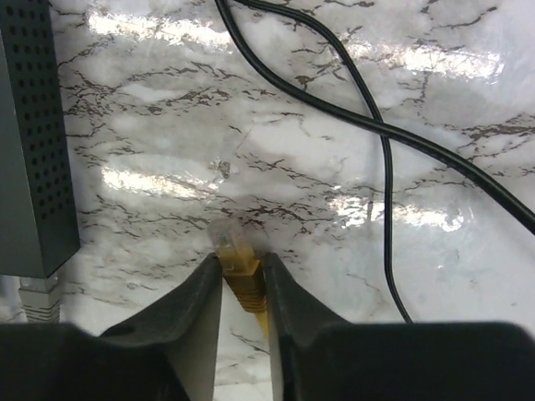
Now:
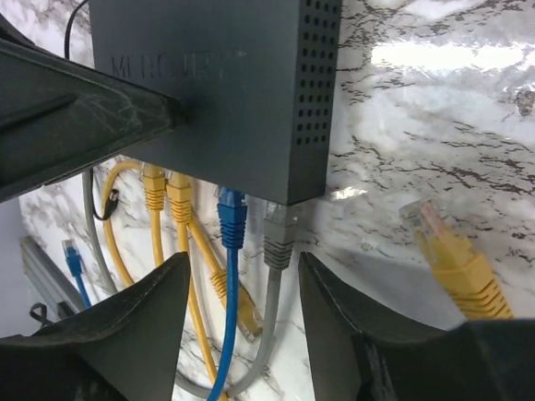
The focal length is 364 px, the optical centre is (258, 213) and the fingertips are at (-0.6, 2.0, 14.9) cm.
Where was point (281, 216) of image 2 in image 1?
[40, 284]
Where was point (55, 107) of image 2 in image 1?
out of view
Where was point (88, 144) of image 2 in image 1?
out of view
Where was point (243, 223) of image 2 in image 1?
out of view
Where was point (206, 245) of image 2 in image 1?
out of view
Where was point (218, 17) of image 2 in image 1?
out of view
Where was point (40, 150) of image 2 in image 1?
out of view
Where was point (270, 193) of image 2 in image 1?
[22, 270]
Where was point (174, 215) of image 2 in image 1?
out of view
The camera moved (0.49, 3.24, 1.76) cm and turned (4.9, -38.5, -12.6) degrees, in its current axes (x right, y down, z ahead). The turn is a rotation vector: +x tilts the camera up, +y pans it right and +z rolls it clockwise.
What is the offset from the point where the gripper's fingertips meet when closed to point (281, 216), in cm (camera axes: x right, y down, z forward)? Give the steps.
Match in image 1: (40, 284)
Lens distortion: small
Corrected for the turn = (40, 284) rotated by (-4.9, 38.5, 12.6) degrees = (292, 287)
Parallax in y = 287 - 216 = 71 px
Pixels from centre = 287 - 213 = 74 px
Depth = (focal length * move down - pixels from centre * move ahead) / parallax = (364 * 3.24 - 74 * 1.76) / 71 = (1179.36 - 130.24) / 71 = 1049.12 / 71 = 14.8 cm
Right of the camera = (x - centre x) * depth / focal length = (281 - 258) * 14.8 / 364 = 0.9 cm
Down from the camera = (y - centre y) * depth / focal length = (216 - 213) * 14.8 / 364 = 0.1 cm
Offset = (right, down, depth) - fingertips = (0.9, 0.1, 14.8) - (-0.6, 2.0, 14.9) = (1.5, -1.9, -0.1) cm
Is that point where the fingertips would close? maybe
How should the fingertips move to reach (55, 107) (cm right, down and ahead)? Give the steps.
Match in image 1: out of view, so can't triangulate
Estimated depth ~ 13.2 cm
Right of the camera = (x - centre x) * depth / focal length = (55 - 258) * 13.2 / 364 = -7.4 cm
Down from the camera = (y - centre y) * depth / focal length = (107 - 213) * 13.2 / 364 = -3.8 cm
Offset = (right, down, depth) - fingertips = (-7.4, -3.8, 13.2) - (-0.6, 2.0, 14.9) = (-6.8, -5.8, -1.7) cm
Is that point where the fingertips would close? no
